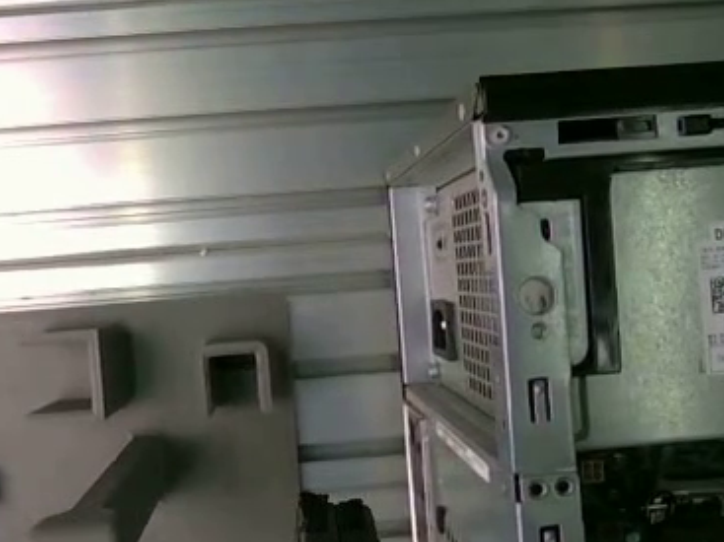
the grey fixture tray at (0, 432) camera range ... 34.6 cm
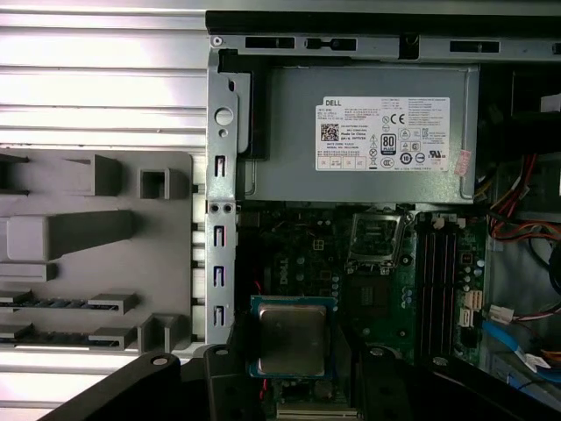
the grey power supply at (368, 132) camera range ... 20.1 cm
